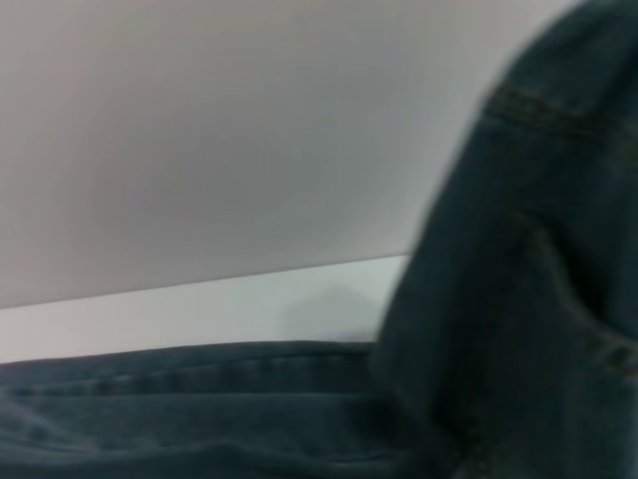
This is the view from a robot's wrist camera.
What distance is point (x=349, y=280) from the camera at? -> 42.5 centimeters
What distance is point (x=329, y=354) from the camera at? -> 33.6 centimeters
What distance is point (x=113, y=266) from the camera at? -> 34.4 centimeters
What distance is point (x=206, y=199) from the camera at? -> 34.4 centimeters
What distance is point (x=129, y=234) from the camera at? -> 33.4 centimeters
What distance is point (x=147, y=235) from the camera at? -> 34.0 centimeters
